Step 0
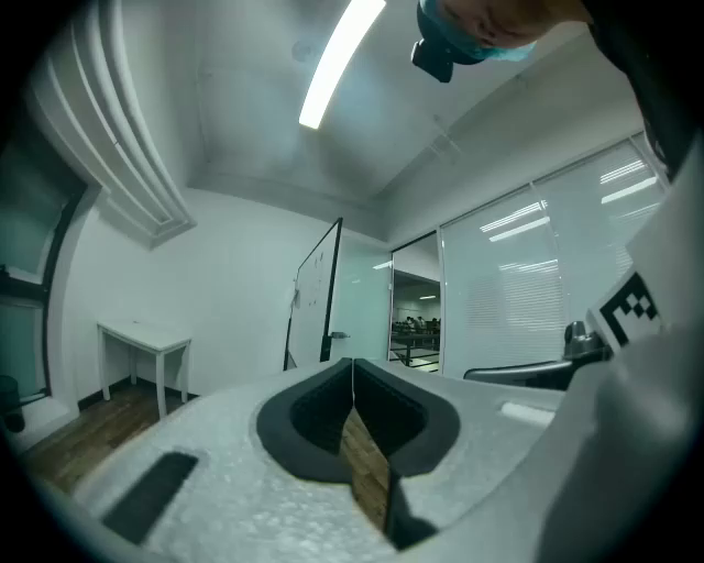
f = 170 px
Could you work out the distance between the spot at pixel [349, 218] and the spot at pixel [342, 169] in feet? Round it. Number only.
3
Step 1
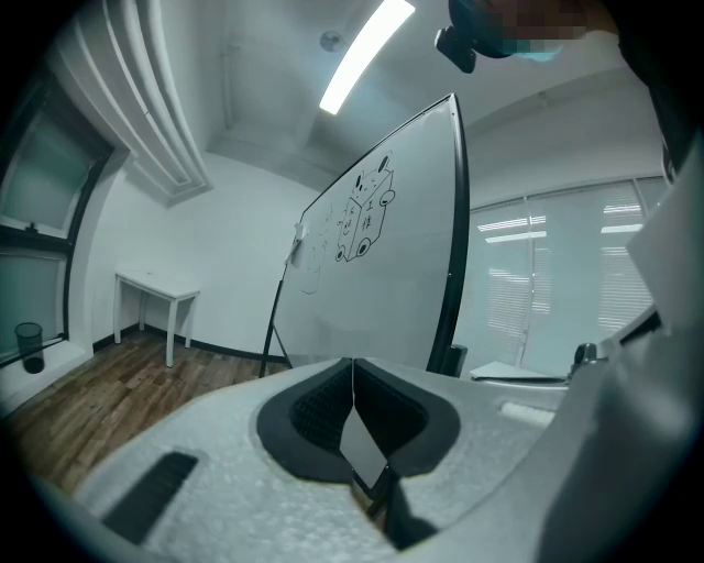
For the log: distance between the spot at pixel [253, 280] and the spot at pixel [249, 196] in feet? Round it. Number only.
4
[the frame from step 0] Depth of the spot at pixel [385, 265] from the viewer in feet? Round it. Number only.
9
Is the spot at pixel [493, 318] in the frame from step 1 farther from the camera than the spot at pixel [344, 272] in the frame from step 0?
No.
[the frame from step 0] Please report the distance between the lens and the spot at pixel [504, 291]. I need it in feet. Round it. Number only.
4
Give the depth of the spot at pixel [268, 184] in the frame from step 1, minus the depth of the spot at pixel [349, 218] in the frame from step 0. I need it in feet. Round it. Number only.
-2
